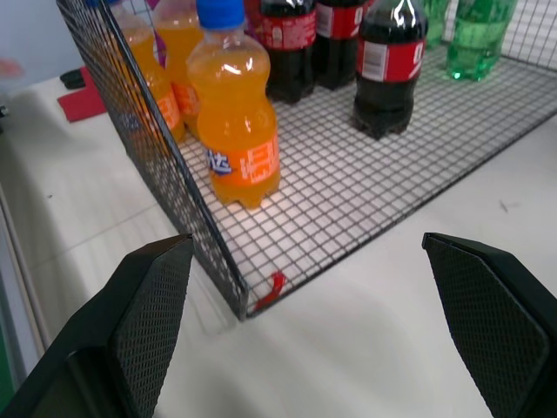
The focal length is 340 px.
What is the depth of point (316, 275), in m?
0.244
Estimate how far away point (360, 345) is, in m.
0.207
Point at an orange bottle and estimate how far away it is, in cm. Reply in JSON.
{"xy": [229, 67], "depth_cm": 21.5}
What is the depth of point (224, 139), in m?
0.243
